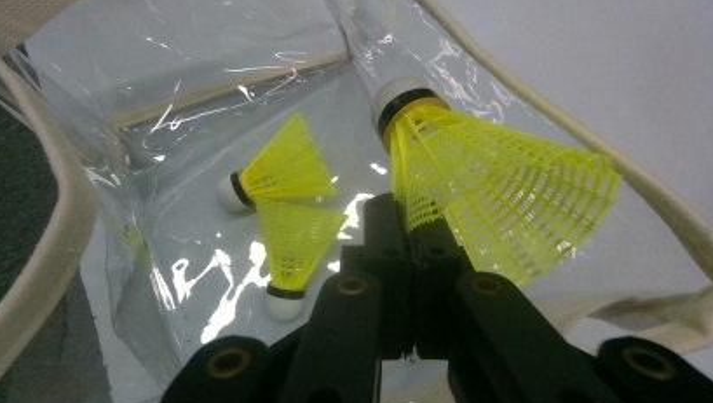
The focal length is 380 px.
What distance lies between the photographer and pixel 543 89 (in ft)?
1.206

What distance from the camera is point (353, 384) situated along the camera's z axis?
0.051m

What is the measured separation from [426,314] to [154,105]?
287mm

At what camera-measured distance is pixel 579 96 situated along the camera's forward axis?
37.4cm

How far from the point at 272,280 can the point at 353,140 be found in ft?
0.435

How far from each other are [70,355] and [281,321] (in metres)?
0.136

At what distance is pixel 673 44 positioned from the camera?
0.416 metres

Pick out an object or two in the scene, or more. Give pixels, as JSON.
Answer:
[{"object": "yellow plastic shuttlecock", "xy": [497, 180]}]

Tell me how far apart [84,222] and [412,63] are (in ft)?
1.018

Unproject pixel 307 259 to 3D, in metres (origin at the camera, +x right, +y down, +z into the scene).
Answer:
(-0.033, 0.039, 0.256)

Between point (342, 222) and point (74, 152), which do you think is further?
point (342, 222)

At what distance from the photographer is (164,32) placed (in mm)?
309

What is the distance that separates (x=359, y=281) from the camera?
0.075 metres

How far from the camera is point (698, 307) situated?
0.265 ft

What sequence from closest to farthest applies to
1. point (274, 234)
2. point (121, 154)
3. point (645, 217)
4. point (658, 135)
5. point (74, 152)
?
point (74, 152) < point (274, 234) < point (121, 154) < point (645, 217) < point (658, 135)

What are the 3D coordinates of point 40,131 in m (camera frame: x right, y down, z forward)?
(-0.082, -0.018, 0.099)

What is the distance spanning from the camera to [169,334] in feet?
0.841

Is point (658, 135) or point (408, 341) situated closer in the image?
point (408, 341)
